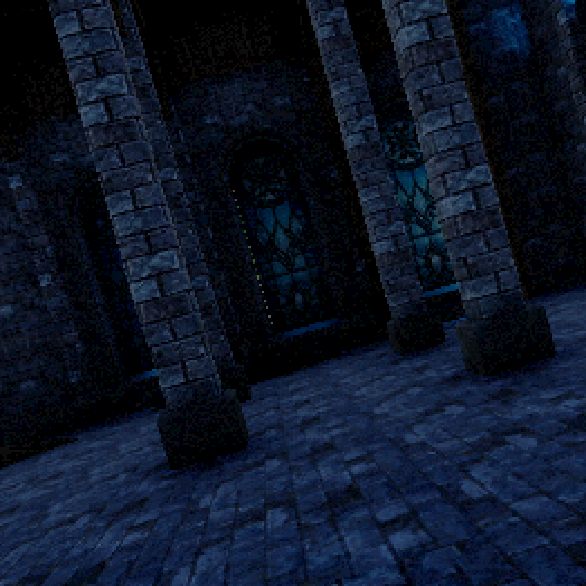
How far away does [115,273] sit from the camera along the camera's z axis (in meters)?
14.7

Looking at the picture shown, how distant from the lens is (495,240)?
6.74m

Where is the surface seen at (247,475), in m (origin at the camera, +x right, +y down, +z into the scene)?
(-0.33, 1.39, 5.37)

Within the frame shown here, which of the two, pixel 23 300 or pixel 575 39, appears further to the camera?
pixel 23 300

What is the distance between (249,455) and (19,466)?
578cm

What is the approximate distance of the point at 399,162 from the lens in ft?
49.1

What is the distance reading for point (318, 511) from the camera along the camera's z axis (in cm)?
389

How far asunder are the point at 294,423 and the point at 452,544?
4.35m

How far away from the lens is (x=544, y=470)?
3433 millimetres

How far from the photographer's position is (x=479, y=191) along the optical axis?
266 inches

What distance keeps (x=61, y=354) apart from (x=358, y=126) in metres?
7.42

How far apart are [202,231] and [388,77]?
4849 mm

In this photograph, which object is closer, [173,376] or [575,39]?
[173,376]

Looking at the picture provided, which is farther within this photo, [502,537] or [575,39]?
[575,39]

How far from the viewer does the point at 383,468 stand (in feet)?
14.4

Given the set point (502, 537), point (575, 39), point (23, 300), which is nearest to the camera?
point (502, 537)

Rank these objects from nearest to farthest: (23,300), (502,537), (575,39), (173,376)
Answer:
1. (502,537)
2. (173,376)
3. (575,39)
4. (23,300)

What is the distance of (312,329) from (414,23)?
8.04 m

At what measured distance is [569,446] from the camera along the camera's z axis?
12.2 feet

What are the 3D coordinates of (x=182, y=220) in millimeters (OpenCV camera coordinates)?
(-1570, -1023, 10650)

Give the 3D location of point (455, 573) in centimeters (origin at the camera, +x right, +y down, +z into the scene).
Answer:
(61, 105, 257)

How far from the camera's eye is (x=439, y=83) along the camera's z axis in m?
6.79

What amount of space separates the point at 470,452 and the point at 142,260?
12.0 ft
